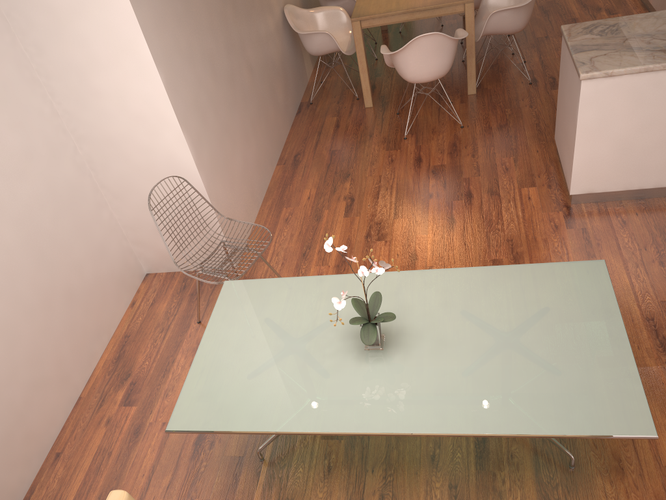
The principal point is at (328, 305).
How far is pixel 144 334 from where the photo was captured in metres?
3.73

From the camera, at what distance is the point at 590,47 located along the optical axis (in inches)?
135

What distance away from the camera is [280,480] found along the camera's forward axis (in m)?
2.77

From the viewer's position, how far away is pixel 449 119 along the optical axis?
4.98 meters

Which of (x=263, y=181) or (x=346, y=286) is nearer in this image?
(x=346, y=286)

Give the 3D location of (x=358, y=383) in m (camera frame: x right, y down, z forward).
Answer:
(0.12, 0.32, 2.38)

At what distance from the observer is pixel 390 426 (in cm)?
220

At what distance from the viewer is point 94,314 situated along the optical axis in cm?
362

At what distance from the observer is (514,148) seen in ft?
14.6

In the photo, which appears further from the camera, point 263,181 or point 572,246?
point 263,181

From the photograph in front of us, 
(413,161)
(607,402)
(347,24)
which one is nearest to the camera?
(607,402)

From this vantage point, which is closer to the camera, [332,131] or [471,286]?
[471,286]

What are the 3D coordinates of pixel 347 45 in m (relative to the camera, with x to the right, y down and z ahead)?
(0.18, -2.49, 5.50)

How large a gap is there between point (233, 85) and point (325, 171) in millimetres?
1023

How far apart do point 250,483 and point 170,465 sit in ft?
1.52

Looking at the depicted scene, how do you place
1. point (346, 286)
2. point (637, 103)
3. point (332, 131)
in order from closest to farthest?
point (346, 286)
point (637, 103)
point (332, 131)

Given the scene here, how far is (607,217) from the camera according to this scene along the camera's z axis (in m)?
3.66

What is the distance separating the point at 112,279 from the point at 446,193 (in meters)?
2.42

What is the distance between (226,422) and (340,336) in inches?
24.6

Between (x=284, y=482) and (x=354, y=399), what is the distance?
0.71 m

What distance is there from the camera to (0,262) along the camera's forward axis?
2.90 meters

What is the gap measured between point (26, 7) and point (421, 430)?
113 inches

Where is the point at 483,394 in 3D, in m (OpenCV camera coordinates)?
(0.60, 0.34, 2.22)
